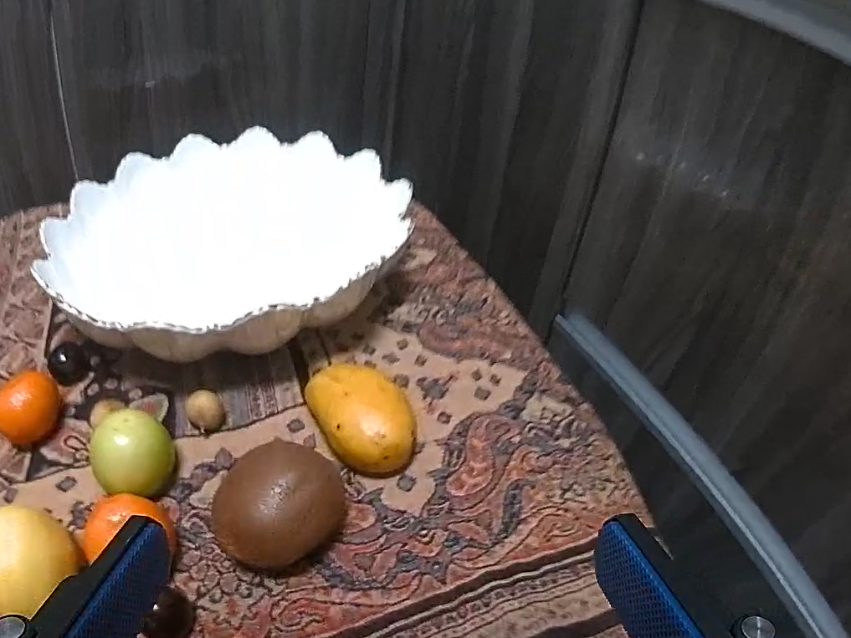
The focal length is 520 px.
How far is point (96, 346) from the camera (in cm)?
33.2
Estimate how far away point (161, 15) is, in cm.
45.5
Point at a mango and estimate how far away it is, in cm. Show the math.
Pixel: (362, 412)
Edge pixels: (325, 439), (405, 396)
Span in the image = √((405 − 325)² + (439 − 396)²) = 91 px
Physical span ≈ 4.8 cm
Depth = focal length × physical span / span in the image = 520 × 4.8 / 91 = 27.4 cm
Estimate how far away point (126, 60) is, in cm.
47.6
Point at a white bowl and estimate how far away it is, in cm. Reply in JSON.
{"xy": [204, 250], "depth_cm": 40.8}
